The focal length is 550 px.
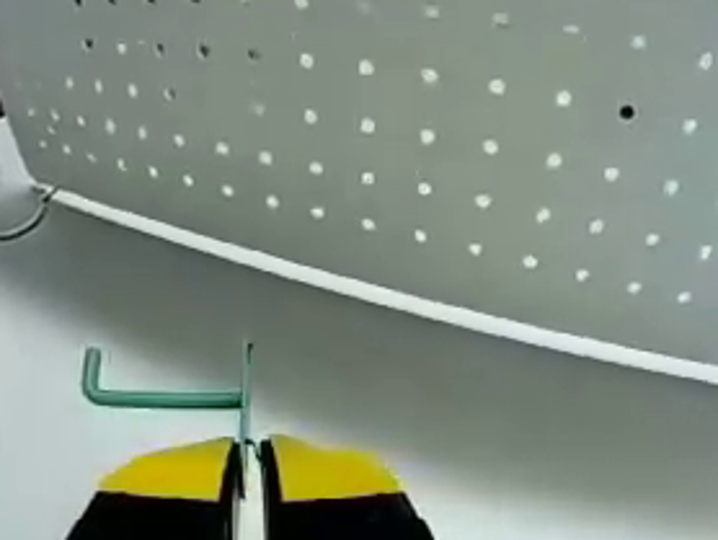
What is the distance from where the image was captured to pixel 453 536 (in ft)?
0.65

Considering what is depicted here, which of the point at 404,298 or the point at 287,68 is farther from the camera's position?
the point at 404,298

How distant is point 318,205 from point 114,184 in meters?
0.14

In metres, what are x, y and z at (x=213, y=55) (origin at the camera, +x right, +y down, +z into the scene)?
(-0.063, -0.095, 0.222)

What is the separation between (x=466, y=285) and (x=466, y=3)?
132 mm

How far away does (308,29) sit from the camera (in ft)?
0.65

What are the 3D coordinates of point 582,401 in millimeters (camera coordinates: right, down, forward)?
(108, 65, 241)

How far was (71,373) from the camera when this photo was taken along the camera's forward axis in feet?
0.81

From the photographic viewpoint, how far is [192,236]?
32.3cm

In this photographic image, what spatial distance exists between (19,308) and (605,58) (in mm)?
321

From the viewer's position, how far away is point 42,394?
0.24 meters

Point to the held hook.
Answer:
[166,399]

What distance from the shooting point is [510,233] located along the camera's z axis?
23.1 cm

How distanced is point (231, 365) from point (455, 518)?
0.420 ft

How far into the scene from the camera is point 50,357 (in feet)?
0.83

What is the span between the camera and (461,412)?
0.24m

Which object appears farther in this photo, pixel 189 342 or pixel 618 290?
pixel 189 342

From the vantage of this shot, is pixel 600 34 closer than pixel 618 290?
Yes
